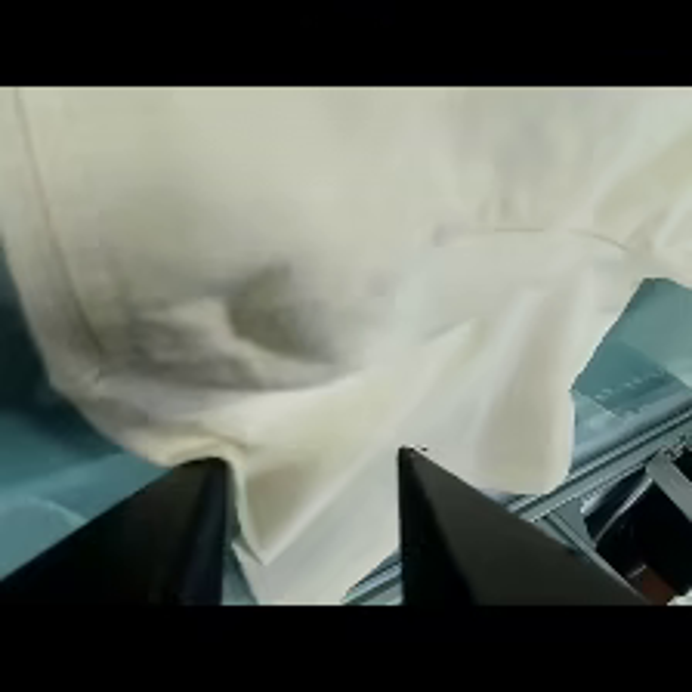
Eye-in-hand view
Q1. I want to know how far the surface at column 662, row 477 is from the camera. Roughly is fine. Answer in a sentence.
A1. Its depth is about 53 cm.

